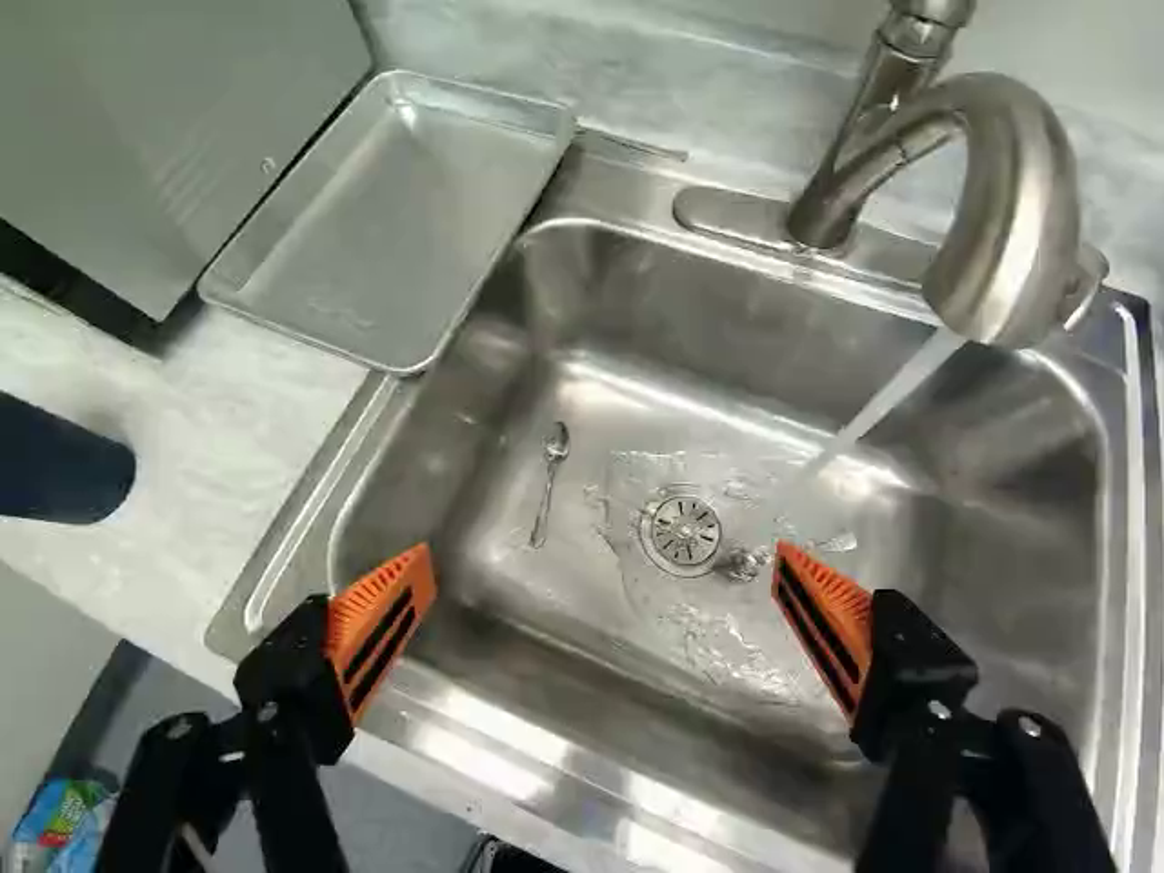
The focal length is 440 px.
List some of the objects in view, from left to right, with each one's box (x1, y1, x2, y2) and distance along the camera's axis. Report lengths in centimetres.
metal baking tray: [198, 71, 575, 375], 41.1 cm
stainless steel sink: [207, 151, 1162, 869], 57.1 cm
metal spoon: [529, 420, 569, 547], 55.9 cm
metal sink strainer: [640, 495, 722, 577], 53.3 cm
metal faucet: [786, 0, 1106, 347], 16.3 cm

